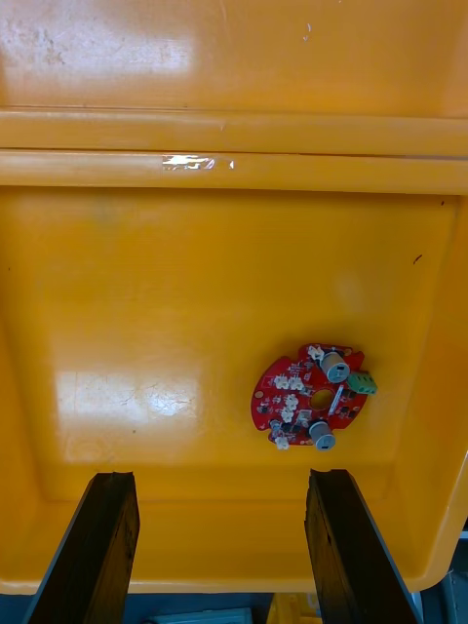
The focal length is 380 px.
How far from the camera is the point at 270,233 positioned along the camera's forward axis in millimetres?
241

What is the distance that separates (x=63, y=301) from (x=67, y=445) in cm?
12.5

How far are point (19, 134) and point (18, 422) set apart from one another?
0.209m

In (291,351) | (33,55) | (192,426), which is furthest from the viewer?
(192,426)

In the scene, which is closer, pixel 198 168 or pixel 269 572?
pixel 198 168

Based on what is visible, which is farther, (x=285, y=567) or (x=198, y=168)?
(x=285, y=567)

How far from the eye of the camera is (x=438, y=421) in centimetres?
26.4

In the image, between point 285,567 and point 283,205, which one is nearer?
point 283,205

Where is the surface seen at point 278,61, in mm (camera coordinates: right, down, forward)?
(29, -129, 204)

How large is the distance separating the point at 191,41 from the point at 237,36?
2.4 cm

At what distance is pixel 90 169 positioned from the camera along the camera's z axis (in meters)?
0.167

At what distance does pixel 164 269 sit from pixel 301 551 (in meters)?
0.243

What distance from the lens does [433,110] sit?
0.704 feet

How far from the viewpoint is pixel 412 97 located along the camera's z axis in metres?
0.212

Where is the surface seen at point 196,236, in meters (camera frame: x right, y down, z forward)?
(-0.018, -0.041, 0.241)

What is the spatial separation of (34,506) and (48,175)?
0.925 feet

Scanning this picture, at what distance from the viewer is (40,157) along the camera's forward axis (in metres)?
0.166

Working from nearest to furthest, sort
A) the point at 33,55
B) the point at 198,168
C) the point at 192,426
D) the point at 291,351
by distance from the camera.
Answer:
the point at 198,168
the point at 33,55
the point at 291,351
the point at 192,426

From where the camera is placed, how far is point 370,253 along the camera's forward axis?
0.812 ft

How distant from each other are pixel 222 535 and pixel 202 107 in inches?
12.33

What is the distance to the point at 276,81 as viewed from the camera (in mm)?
208

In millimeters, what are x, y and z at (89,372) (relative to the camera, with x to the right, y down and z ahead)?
(-98, 51, 278)

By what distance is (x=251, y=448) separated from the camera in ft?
1.012
